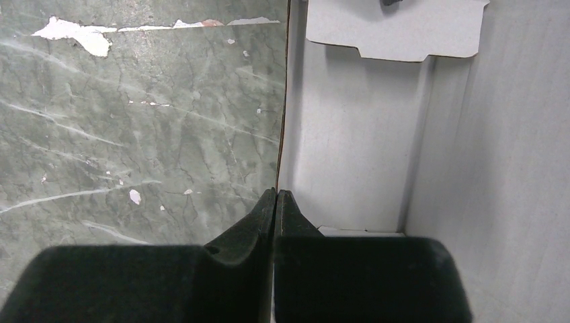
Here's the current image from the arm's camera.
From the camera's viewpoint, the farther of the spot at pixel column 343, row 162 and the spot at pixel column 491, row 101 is the spot at pixel column 343, row 162.
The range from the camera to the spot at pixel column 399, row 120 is 15 centimetres.
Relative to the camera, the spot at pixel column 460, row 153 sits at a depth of 13 centimetres.
